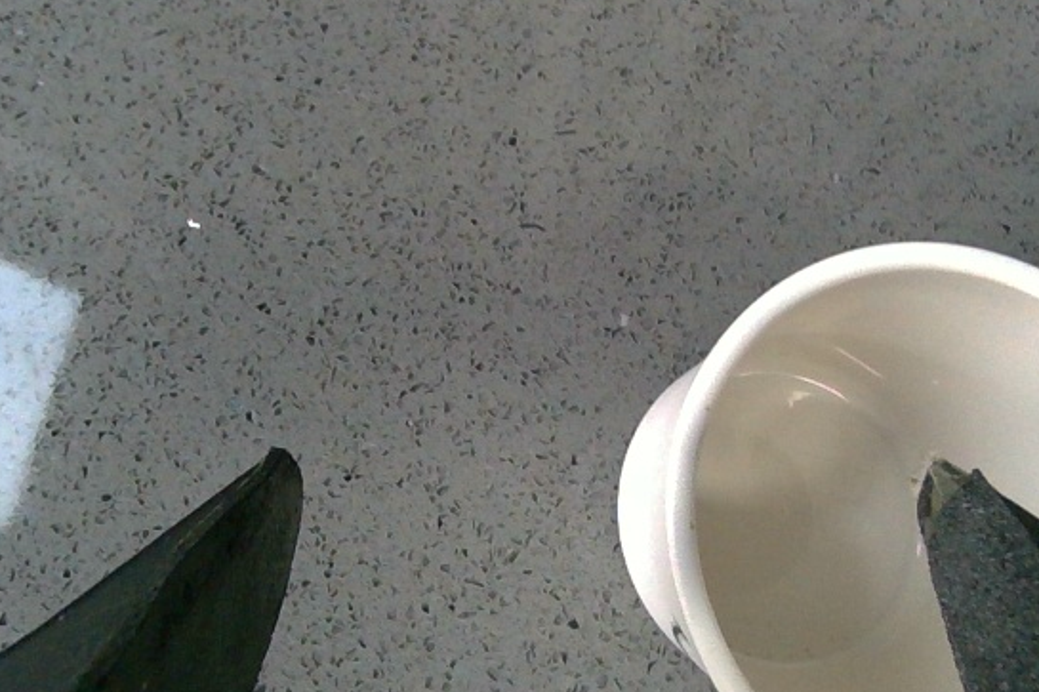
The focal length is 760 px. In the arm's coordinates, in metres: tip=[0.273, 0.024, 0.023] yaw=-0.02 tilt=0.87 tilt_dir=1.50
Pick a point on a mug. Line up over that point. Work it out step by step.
Mug: pixel (843, 590)
Going straight down, the gripper lands at: (535, 533)
Offset right in the picture ≈ 0.078 m
Offset up in the picture ≈ -0.012 m
Picture right, in the arm's axes = (cos(yaw), sin(yaw)) = (cos(-0.02), sin(-0.02)) = (1.000, -0.020)
Picture up, in the arm's axes = (-sin(yaw), cos(yaw)) = (0.020, 1.000)
Move = offset right * picture right + offset up * picture up = 0.078 * (1.000, -0.020) + (-0.012) * (0.020, 1.000) = (0.078, -0.014) m
Target = tip + move = (0.273, 0.024) + (0.078, -0.014) = (0.351, 0.010) m
Length of the move = sqrt(0.078^2 + (-0.014)^2) = 0.079 m
Lined up already (within 0.02 m)? 0.079 >= 0.02, so no
